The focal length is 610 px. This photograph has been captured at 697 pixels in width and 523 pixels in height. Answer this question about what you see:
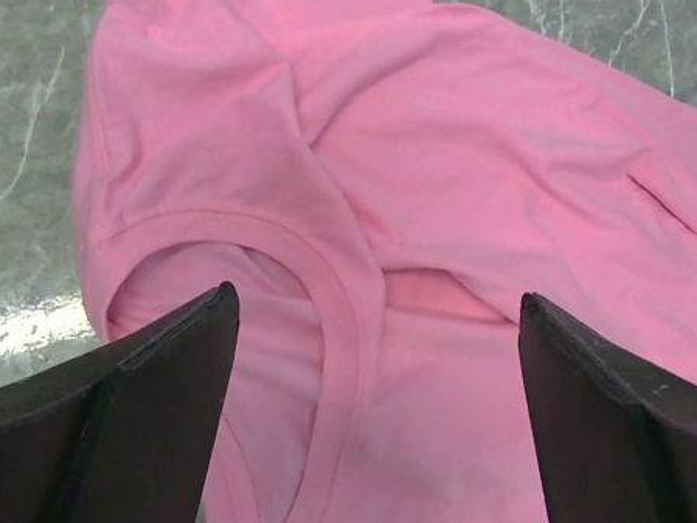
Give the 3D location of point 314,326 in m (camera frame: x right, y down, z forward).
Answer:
(-0.018, 0.035, 0.335)

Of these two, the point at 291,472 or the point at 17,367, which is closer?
the point at 17,367

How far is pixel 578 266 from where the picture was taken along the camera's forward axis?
38.9 centimetres

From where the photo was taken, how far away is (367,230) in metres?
0.354

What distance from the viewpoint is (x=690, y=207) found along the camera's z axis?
422 millimetres

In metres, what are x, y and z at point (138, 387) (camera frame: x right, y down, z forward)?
(-0.033, 0.020, 0.099)

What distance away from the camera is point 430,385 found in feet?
1.138

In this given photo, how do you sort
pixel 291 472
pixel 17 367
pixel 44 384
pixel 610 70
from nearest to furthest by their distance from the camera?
pixel 44 384
pixel 17 367
pixel 291 472
pixel 610 70

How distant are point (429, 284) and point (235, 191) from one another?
123 millimetres

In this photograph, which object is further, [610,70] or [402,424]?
[610,70]

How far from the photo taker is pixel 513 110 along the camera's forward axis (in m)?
0.393

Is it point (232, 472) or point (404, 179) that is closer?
point (232, 472)

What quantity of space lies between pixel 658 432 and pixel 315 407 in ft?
0.896

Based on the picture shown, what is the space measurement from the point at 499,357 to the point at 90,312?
223 millimetres

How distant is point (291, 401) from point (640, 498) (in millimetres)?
265

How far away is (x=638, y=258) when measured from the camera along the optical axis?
403 millimetres

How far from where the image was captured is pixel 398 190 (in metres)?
0.363

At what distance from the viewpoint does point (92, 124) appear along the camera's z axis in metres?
0.305

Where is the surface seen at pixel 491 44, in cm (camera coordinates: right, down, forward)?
(9.6, -14.7, 39.6)

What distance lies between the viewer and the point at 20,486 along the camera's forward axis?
0.071m

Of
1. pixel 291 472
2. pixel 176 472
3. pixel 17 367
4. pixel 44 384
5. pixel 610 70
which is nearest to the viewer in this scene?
pixel 44 384

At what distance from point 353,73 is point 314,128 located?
4.6cm

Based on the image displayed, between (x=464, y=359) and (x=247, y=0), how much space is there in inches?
9.74
